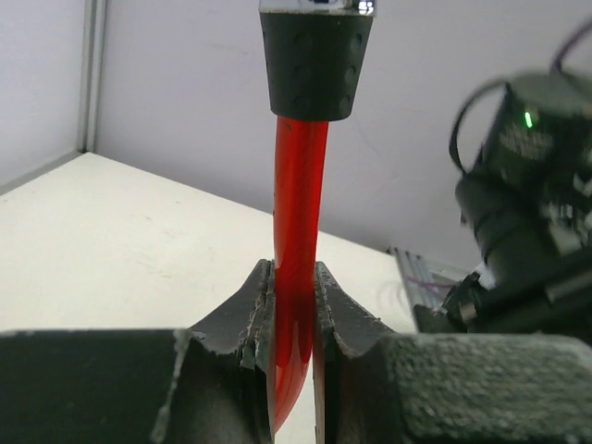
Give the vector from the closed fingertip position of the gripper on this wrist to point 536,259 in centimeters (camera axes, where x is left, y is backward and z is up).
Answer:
(-14.6, -6.8, -0.2)

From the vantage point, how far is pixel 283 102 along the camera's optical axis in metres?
0.08

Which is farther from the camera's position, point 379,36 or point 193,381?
point 379,36

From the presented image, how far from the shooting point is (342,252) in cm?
75.9

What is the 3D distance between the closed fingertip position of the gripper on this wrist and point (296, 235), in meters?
0.05

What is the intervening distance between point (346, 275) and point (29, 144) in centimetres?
61.1

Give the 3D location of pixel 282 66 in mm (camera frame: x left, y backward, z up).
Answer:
(3, -77, 34)

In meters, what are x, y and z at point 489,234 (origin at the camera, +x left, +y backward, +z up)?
(-0.133, -0.248, -0.006)

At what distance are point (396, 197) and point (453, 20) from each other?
0.35 metres

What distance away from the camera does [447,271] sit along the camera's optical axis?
859 mm

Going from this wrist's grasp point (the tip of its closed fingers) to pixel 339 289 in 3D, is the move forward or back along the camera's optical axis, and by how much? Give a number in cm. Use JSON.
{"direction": "back", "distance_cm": 4.1}

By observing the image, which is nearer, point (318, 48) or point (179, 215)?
point (318, 48)

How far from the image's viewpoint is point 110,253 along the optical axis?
1.728ft

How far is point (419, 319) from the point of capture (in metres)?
0.64

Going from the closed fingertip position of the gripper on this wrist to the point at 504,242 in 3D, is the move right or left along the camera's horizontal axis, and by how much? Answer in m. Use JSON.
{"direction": "right", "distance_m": 0.136}

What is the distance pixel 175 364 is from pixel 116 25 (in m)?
0.82

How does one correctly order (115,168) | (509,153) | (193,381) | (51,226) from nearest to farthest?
(193,381) < (509,153) < (51,226) < (115,168)

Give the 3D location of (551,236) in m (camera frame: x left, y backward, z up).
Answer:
(-0.160, -0.225, -0.007)

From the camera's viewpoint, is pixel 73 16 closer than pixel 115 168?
Yes

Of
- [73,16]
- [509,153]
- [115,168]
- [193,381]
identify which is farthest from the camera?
[115,168]

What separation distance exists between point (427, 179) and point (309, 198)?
0.75 m

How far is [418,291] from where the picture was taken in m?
0.73

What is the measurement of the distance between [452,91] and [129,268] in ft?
2.14

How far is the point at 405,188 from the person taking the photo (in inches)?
31.26

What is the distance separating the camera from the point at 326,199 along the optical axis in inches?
32.30

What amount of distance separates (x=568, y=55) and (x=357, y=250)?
20.82 inches

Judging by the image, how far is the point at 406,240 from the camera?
85.7 centimetres
